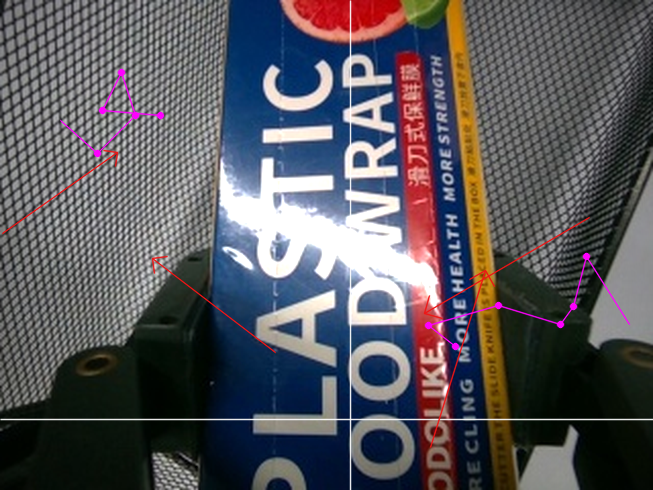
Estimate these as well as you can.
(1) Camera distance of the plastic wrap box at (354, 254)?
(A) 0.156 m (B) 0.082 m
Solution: B
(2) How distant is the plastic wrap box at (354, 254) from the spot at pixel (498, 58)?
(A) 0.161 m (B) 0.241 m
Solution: A
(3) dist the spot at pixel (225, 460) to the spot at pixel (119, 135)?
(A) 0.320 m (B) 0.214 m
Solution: B
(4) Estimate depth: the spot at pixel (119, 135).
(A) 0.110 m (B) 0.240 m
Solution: B
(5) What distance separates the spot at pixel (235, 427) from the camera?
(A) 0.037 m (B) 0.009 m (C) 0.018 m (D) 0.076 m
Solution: D
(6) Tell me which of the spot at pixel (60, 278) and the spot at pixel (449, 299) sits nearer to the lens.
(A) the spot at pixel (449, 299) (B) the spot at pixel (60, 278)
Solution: A
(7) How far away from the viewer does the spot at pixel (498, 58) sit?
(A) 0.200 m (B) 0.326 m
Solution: A
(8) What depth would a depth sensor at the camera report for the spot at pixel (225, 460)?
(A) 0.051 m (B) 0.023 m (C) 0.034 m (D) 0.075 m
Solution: D
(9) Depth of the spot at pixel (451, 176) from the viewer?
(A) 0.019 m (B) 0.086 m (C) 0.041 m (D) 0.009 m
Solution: B
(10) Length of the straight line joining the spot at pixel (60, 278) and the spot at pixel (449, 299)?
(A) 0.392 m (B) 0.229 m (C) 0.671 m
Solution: B
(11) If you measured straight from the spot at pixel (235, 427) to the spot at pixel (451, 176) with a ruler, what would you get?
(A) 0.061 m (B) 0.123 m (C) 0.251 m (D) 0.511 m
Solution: A
